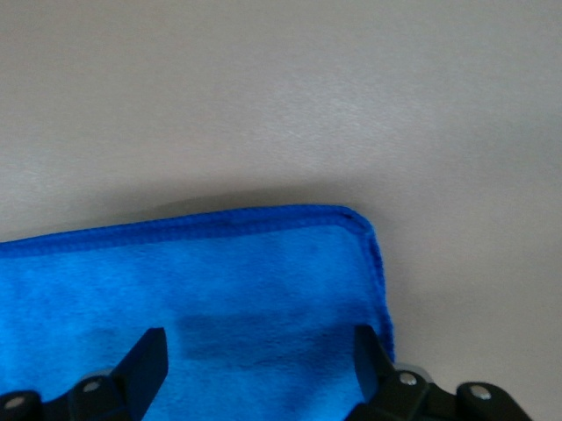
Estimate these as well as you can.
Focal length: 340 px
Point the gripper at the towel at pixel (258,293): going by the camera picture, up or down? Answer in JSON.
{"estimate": "up"}
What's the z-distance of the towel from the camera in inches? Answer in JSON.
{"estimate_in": 6.2}
